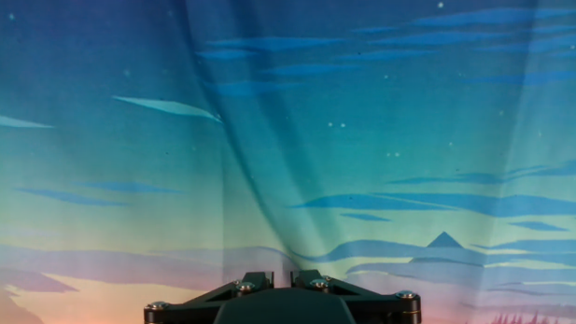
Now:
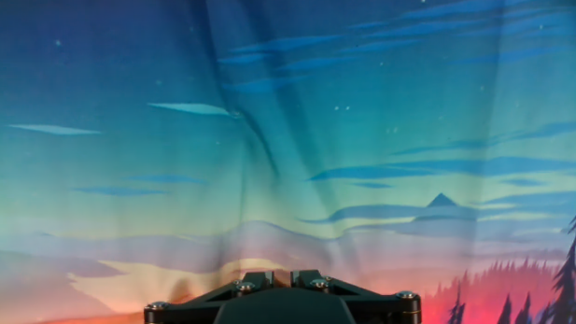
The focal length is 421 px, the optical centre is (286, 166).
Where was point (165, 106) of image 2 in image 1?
[132, 104]
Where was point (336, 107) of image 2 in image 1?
[330, 123]
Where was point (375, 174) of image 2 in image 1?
[370, 202]
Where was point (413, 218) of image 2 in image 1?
[410, 258]
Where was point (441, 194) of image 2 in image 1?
[444, 233]
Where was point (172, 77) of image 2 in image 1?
[141, 70]
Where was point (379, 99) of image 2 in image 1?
[381, 117]
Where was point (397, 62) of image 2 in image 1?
[404, 75]
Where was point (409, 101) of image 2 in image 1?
[415, 122]
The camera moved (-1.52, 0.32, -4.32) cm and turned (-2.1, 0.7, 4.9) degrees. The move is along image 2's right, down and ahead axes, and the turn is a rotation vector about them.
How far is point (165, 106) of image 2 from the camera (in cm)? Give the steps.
Same point in image 1: (132, 104)
Lens distortion: small
Without the rotation = (132, 104) rotated by (2.1, -0.7, -4.9) degrees = (120, 102)
Shift in x = 120 − 165 = -45 px
Pixels from centre = 120 − 286 = -166 px
Depth = (focal length × move right − pixels from centre × move ahead) / shift = (421 × (-1.52) − (-166) × (-4.32)) / (-45) = (-639.92 − 717.12) / (-45) = -1357.04 / (-45) = 30.2 cm
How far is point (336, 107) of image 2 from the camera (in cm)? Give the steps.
Same point in image 1: (330, 123)
Lens distortion: small
Without the rotation = (330, 123) rotated by (2.1, -0.7, -4.9) degrees = (320, 104)
Shift in x = 320 − 336 = -16 px
Pixels from centre = 320 − 286 = 34 px
Depth = (focal length × move right − pixels from centre × move ahead) / shift = (421 × (-1.52) − 34 × (-4.32)) / (-16) = (-639.92 − (-146.88)) / (-16) = -493.04 / (-16) = 30.8 cm
